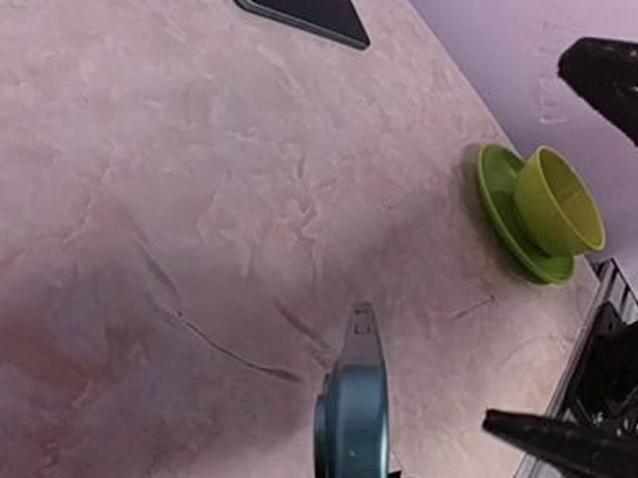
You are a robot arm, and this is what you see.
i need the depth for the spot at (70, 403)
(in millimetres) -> 200 mm
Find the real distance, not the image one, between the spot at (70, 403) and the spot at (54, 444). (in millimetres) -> 18 mm
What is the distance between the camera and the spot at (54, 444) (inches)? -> 7.4 in
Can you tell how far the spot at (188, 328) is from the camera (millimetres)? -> 251 mm
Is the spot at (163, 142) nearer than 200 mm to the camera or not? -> No
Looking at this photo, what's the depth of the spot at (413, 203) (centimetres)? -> 42.2 cm
